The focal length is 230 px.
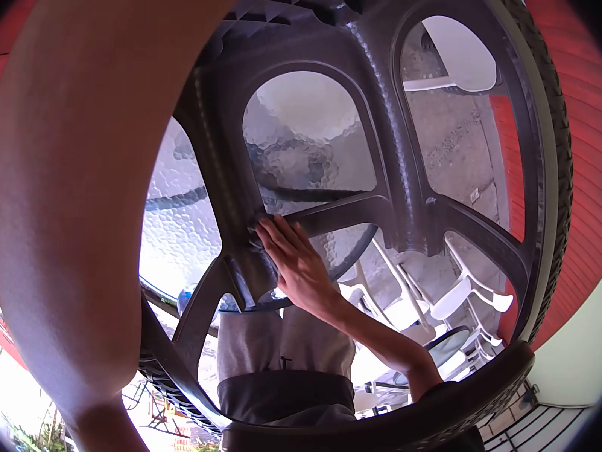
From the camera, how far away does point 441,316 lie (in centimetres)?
133.8

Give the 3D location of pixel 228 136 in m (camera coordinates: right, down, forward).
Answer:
(-0.106, -0.133, 0.312)

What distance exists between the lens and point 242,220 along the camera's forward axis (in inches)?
14.60

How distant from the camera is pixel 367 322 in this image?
364 mm

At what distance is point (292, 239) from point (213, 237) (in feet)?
0.505

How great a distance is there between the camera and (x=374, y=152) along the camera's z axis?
34.1 centimetres

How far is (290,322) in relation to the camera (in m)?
0.542

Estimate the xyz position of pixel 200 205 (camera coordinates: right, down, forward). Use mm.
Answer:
(-172, -36, 372)

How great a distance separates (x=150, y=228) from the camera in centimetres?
36.8

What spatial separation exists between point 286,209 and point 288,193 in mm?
28

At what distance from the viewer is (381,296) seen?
172.8 cm

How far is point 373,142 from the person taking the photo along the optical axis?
33.2 centimetres

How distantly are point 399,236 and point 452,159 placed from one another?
48.16 inches

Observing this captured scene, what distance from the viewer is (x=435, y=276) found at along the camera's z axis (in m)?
1.783

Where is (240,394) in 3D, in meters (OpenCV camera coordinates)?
(-0.125, 0.362, 0.385)

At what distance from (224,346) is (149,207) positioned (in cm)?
37.2
